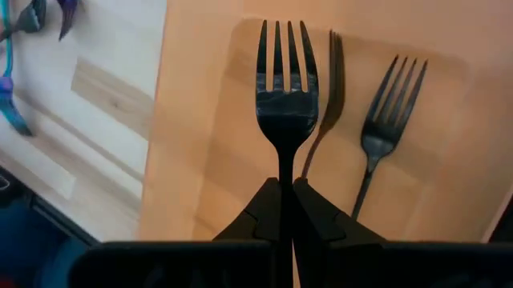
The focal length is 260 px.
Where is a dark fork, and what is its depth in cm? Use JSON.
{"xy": [383, 126], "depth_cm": 18.1}
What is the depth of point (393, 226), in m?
0.194
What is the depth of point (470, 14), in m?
0.162
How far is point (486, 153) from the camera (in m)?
0.168
